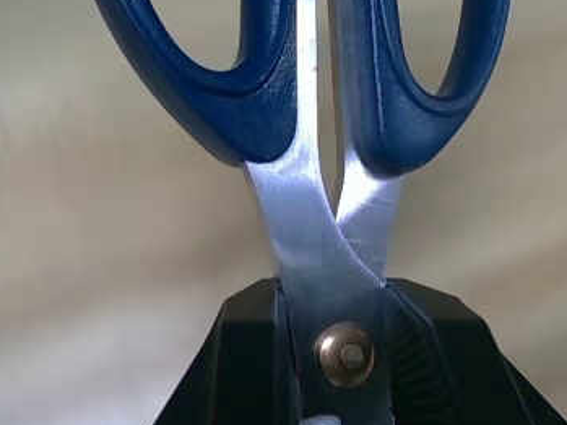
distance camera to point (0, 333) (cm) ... 15
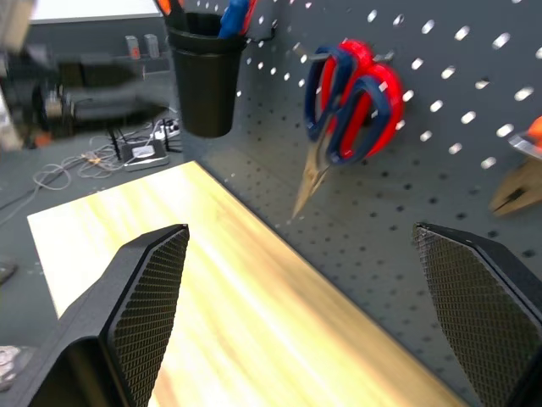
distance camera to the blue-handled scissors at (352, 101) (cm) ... 24
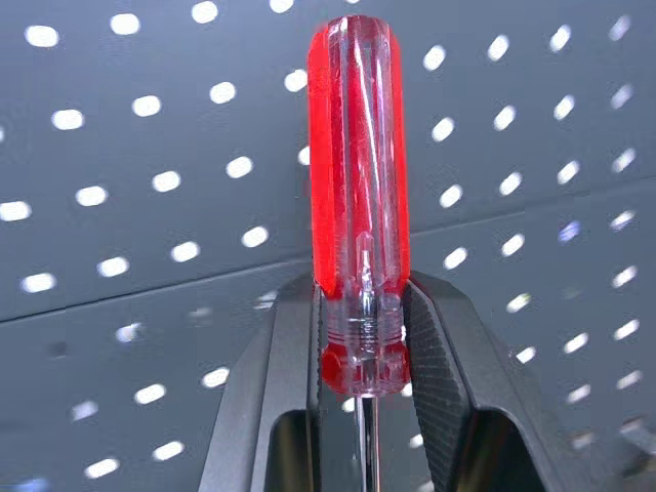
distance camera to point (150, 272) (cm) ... 13
